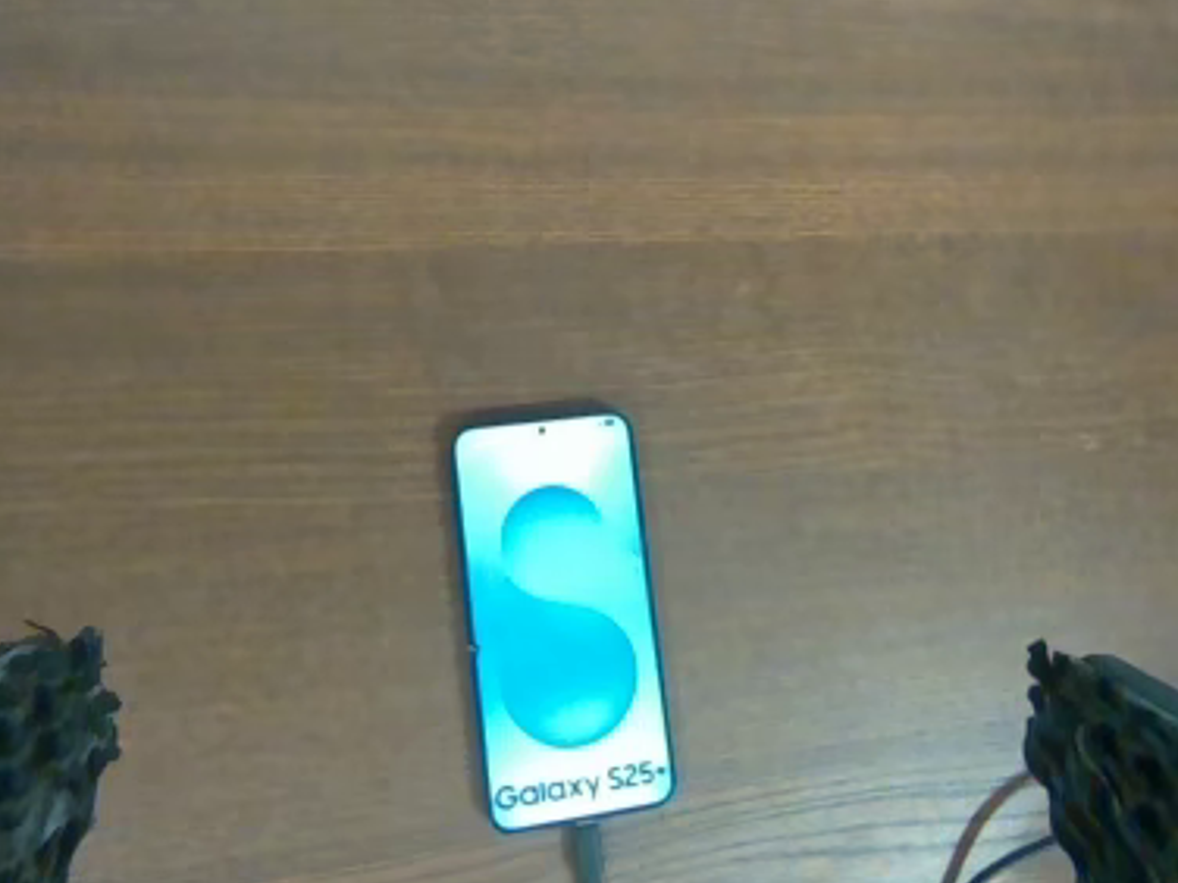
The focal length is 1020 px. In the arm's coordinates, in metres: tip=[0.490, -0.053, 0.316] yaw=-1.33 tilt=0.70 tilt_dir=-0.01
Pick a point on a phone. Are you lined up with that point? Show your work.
Phone: pixel (549, 508)
Where the gripper would land if lowered vertically: (420, 593)
Error right in the image ≈ 0.050 m
Error up in the image ≈ 0.034 m
Image right, in the arm's axes = (cos(yaw), sin(yaw)) = (cos(-1.33), sin(-1.33)) = (0.238, -0.971)
Image up, in the arm's axes = (-sin(yaw), cos(yaw)) = (0.971, 0.238)
Move = error right · image right + error up · image up = 0.050 · (0.238, -0.971) + 0.034 · (0.971, 0.238) = (0.045, -0.040) m
New position = tip + move = (0.490, -0.053) + (0.045, -0.040) = (0.535, -0.093) m
Length of the move = √(0.045² + (-0.040)²) = 0.060 m
Lined up (within 0.02 m)? 0.060 ≥ 0.02, so no
